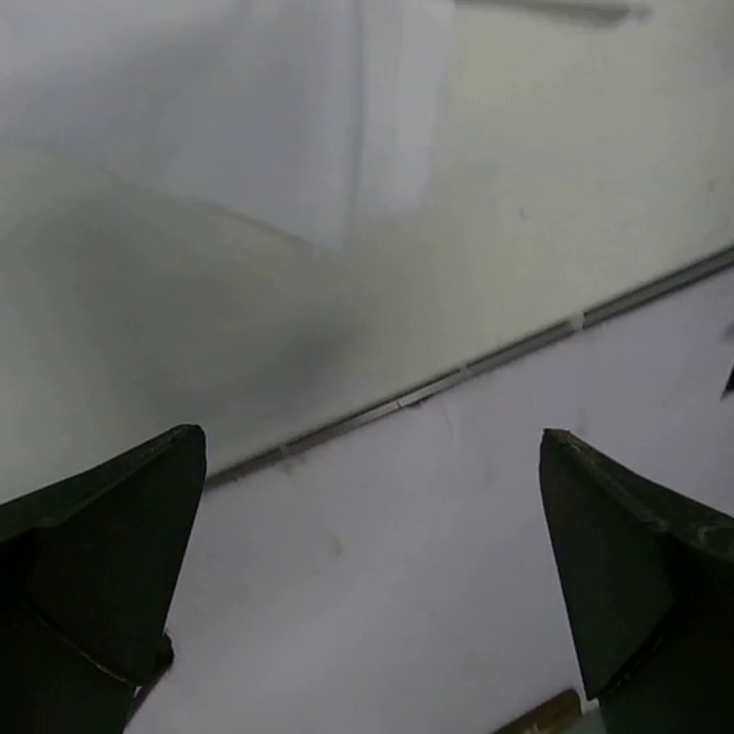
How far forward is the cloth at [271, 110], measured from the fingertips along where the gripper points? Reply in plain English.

For the fingertips to be even with the cloth at [271, 110], the arm must advance 4.1 inches.

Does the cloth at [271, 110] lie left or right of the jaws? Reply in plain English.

From the hand's current position, the cloth at [271, 110] is to the left.

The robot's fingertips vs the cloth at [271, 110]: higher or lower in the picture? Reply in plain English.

The robot's fingertips are lower in the picture.

